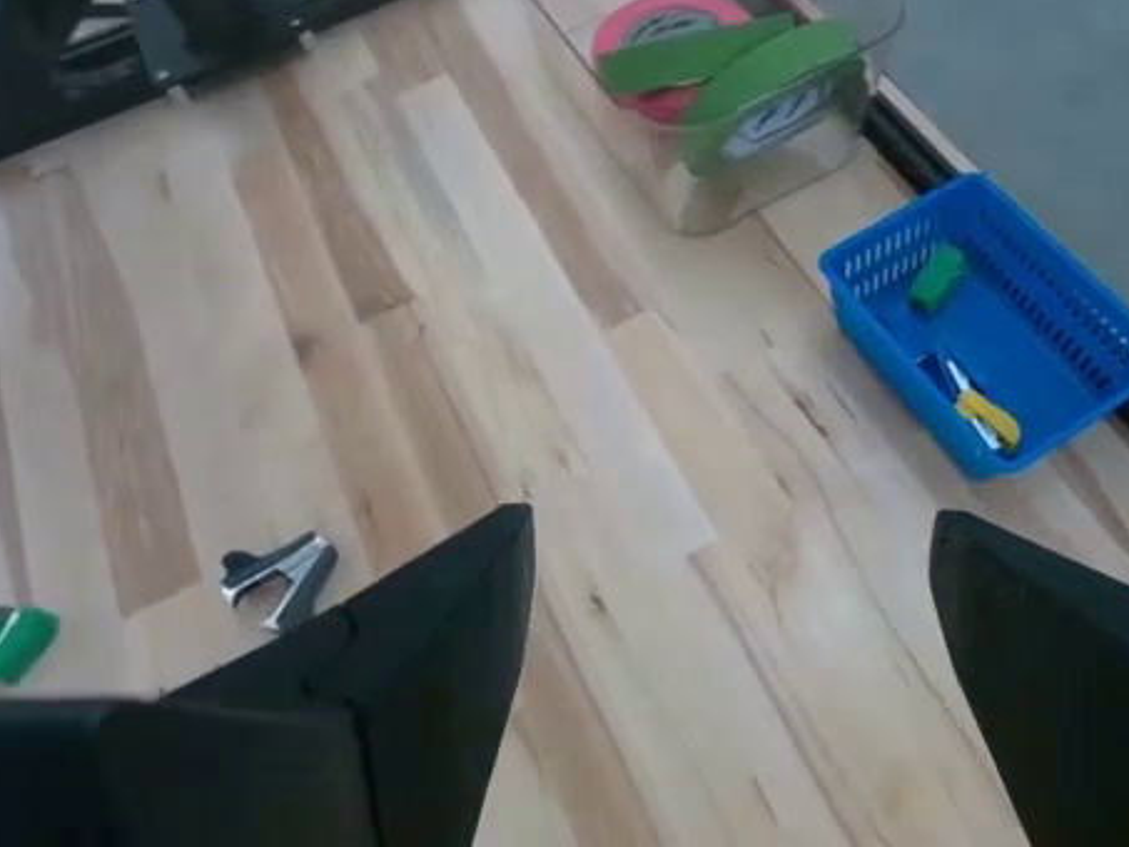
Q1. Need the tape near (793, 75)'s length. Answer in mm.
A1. 107

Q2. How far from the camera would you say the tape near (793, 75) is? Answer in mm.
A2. 432

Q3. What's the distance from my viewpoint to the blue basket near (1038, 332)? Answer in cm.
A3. 46.5

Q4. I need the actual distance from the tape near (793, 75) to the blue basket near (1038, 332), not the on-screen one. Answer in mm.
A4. 201

